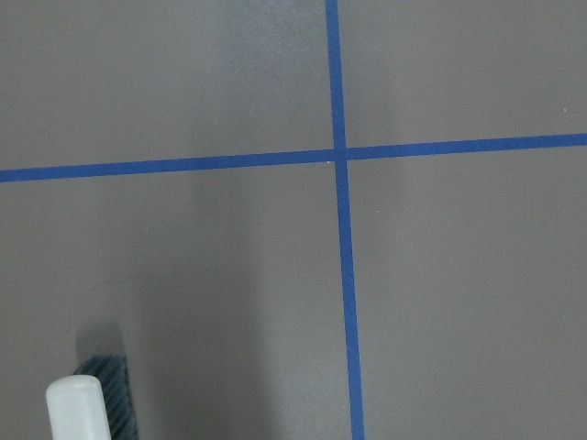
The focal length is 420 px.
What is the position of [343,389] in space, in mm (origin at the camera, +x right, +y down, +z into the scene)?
(39, 137, 340)

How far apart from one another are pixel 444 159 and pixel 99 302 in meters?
0.30

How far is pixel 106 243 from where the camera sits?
1.127ft

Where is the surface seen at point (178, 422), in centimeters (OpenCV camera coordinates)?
(-9.4, 16.4, 34.1)

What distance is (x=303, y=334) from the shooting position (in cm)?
34.1

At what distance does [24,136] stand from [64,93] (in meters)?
0.05

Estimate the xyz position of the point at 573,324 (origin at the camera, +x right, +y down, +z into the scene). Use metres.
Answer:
(0.225, 0.085, 0.340)

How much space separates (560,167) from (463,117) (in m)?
0.09

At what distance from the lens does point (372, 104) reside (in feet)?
1.13

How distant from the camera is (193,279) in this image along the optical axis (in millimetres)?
343

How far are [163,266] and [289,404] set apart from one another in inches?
5.92

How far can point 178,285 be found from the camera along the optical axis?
343 millimetres

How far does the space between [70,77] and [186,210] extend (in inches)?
5.71

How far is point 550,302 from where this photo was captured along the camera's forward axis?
1.117ft

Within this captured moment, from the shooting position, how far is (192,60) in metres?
0.35

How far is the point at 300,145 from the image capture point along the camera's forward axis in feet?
1.13

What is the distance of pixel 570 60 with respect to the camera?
1.128ft

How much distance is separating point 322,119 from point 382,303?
157 mm
